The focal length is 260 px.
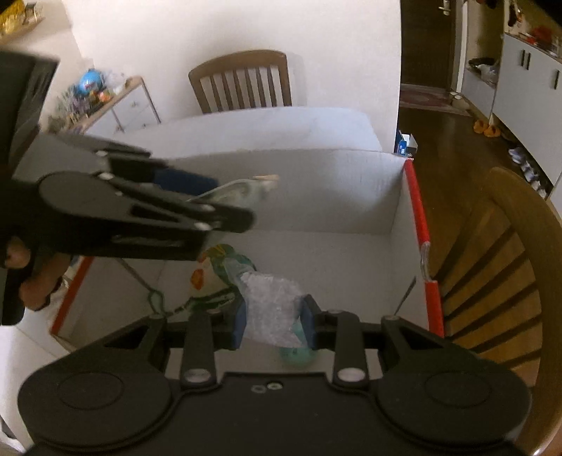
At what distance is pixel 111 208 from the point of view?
92 mm

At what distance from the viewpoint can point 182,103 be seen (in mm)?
1202

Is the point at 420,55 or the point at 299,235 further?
the point at 420,55

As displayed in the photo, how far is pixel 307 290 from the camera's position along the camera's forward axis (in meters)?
0.26

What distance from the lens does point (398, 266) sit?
0.22m

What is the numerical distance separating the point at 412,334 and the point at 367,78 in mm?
1274

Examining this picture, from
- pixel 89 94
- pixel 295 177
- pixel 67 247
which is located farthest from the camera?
pixel 89 94

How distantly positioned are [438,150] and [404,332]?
1.95 m

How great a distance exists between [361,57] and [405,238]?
1128 millimetres

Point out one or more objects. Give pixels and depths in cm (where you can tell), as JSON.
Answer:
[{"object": "crinkled clear plastic bag", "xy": [270, 303]}, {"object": "box", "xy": [316, 193], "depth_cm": 25.7}]

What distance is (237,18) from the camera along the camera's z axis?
83.2cm

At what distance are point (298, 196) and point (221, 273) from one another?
108 mm

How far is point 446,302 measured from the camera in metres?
0.52

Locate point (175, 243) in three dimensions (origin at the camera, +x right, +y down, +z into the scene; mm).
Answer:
(-45, 1, 111)

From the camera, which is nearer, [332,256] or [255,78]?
[332,256]

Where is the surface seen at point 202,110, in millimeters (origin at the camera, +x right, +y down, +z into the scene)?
(-358, -634, 1133)

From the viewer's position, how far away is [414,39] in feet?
5.71

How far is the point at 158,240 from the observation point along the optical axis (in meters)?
0.11
